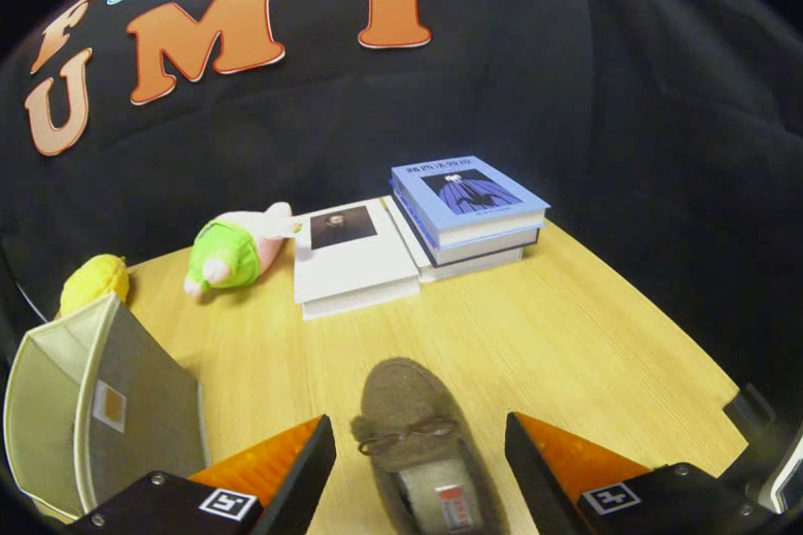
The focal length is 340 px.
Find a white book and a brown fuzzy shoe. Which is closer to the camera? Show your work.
White book: at (356, 270), depth ≈ 45.1 cm
Brown fuzzy shoe: at (411, 430), depth ≈ 22.0 cm
Depths: 22.0 < 45.1
Closer to the camera: brown fuzzy shoe
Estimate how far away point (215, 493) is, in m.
0.064
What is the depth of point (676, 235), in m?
0.696
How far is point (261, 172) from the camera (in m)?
0.663
